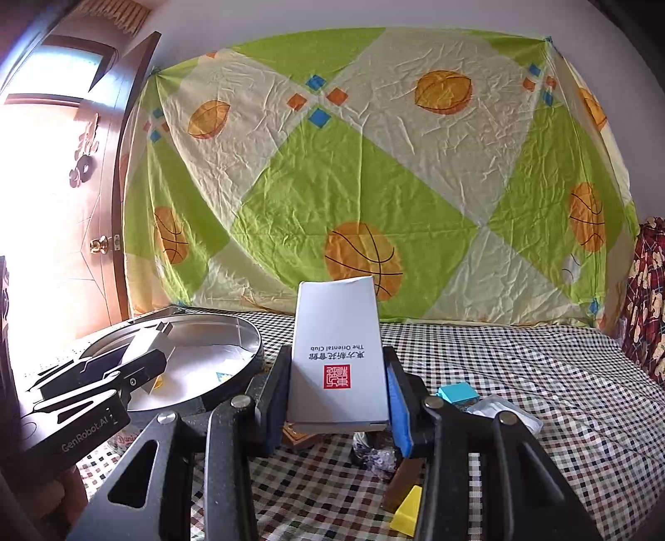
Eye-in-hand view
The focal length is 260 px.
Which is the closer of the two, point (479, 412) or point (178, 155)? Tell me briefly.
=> Looking at point (479, 412) and point (178, 155), what sits nearer the lens is point (479, 412).
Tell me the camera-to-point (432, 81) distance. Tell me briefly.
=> The range from the camera to point (432, 81) is 15.0 in.
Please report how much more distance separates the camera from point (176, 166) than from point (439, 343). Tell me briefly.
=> The difference in camera distance, point (176, 166) minus point (439, 343), is 4.8 in.
